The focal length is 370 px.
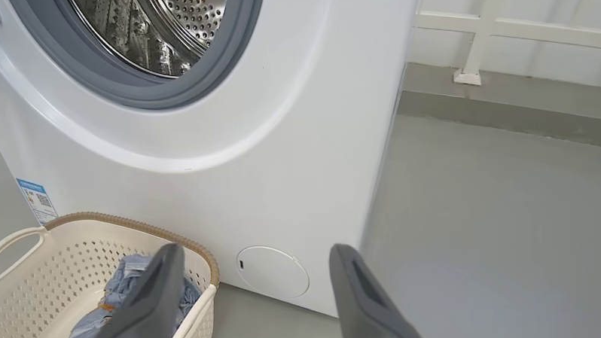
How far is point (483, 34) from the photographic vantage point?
3.163ft

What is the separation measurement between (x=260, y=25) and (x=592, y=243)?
66.9 cm

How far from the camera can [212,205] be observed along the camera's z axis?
1.449 ft

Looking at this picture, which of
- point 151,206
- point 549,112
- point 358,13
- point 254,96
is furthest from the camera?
point 549,112

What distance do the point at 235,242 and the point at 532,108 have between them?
2.669 feet

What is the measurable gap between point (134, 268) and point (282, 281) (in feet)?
0.622

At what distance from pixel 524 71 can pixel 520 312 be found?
2.469 ft

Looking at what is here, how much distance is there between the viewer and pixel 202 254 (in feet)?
1.442

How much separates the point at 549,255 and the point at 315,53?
556 millimetres

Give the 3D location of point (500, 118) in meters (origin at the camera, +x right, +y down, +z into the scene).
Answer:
(0.477, -0.119, 0.966)

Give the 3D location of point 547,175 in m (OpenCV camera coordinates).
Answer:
(0.510, 0.016, 0.836)

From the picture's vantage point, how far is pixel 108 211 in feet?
1.682

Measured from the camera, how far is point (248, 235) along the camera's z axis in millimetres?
448

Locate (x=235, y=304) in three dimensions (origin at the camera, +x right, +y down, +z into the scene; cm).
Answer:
(-9.4, 19.8, 51.8)

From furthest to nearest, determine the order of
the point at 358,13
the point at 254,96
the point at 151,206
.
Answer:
1. the point at 151,206
2. the point at 254,96
3. the point at 358,13

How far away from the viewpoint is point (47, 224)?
0.453 metres

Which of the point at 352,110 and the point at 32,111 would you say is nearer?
the point at 352,110

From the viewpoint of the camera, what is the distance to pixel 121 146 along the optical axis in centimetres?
45.6

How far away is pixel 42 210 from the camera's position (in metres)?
0.578

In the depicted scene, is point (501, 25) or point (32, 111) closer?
point (32, 111)

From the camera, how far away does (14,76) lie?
425mm

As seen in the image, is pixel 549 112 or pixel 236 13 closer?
pixel 236 13

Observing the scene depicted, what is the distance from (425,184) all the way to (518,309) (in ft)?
0.987
